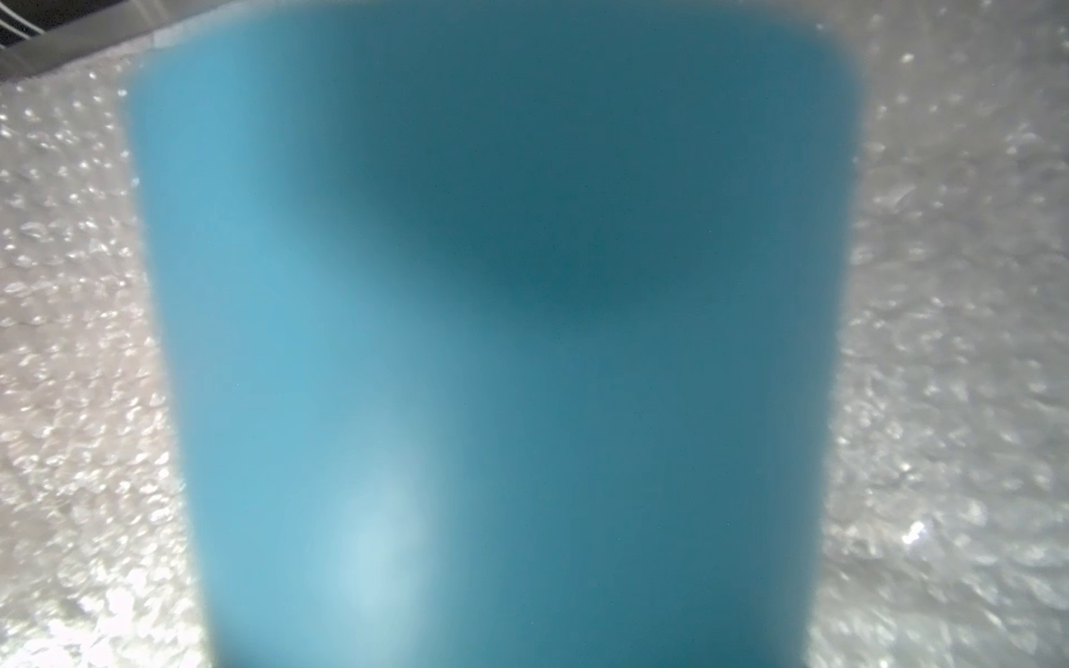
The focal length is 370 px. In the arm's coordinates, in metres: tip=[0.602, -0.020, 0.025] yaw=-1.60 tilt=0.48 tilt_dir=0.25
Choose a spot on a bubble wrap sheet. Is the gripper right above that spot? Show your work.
Bubble wrap sheet: at (944, 578)
Spot straight below the gripper: (529, 526)
Offset right in the picture: about 0.097 m
Offset up in the picture: about -0.002 m
Picture right, in the arm's axes = (cos(yaw), sin(yaw)) = (cos(-1.60), sin(-1.60)) = (-0.029, -1.000)
Picture up, in the arm's axes = (-sin(yaw), cos(yaw)) = (1.000, -0.029)
Move = offset right * picture right + offset up * picture up = 0.097 * (-0.029, -1.000) + (-0.002) * (1.000, -0.029) = (-0.005, -0.097) m
Goal = tip + move = (0.602, -0.020) + (-0.005, -0.097) = (0.597, -0.117) m
Distance to move = sqrt((-0.005)^2 + (-0.097)^2) = 0.097 m
Lined up (within 0.02 m)? 0.097 >= 0.02, so no
